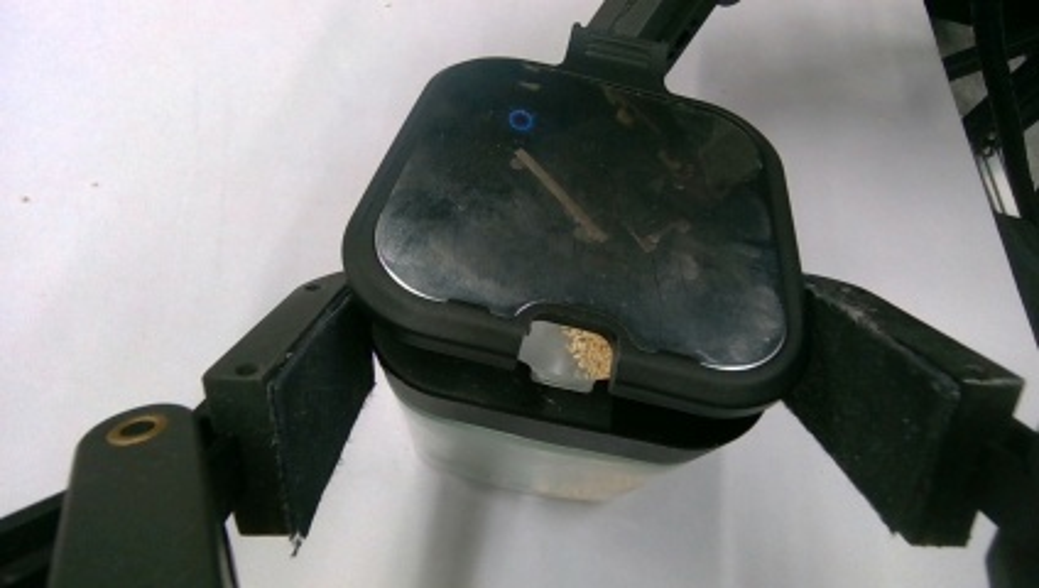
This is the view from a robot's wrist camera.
<question>Quick check: width of the black lid in centimeters? Roughly is fine.</question>
<answer>7 cm</answer>
